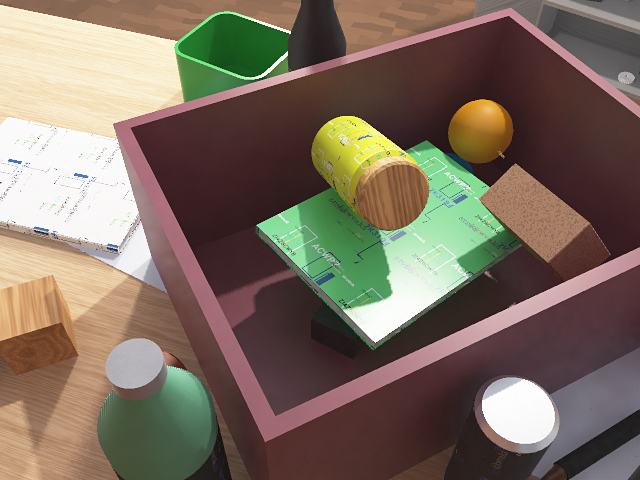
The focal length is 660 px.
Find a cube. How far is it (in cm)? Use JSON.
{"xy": [35, 325], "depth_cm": 54.5}
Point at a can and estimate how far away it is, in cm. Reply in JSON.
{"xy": [504, 431], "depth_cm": 40.4}
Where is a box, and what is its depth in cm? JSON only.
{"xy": [544, 224], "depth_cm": 51.0}
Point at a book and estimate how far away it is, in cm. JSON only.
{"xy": [395, 262], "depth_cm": 55.4}
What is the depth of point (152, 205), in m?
0.473
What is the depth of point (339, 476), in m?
0.457
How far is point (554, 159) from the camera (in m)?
0.656
